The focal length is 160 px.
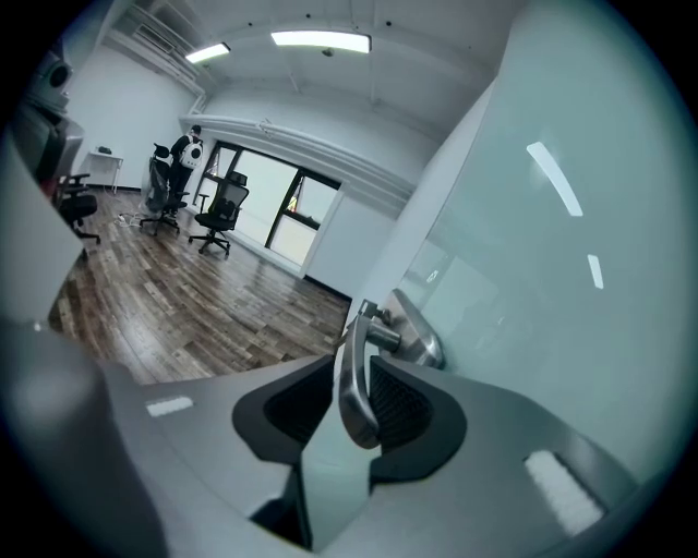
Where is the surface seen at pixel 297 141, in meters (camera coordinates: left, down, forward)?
(0.820, -2.080, 2.051)

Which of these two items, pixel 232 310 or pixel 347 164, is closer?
pixel 232 310

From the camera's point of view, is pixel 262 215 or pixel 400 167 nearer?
pixel 400 167

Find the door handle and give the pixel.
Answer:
[354, 371]

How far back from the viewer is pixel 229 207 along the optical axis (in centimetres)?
205.6

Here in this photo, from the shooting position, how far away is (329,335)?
5.889ft

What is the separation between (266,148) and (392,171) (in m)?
2.323

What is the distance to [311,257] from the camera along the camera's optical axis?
2.707m

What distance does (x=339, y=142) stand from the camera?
2169mm

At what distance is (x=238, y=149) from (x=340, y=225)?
114.53 inches

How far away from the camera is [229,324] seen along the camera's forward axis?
1182 mm

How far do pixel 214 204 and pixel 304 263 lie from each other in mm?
1725

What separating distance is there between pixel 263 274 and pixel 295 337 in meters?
1.213

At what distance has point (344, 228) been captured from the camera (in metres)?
2.576

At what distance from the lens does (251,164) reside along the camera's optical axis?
265.9 centimetres

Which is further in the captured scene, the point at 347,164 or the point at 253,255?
the point at 253,255

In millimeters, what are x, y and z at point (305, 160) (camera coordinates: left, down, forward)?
(760, -1970, 2426)

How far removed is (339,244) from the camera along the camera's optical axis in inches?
103.56
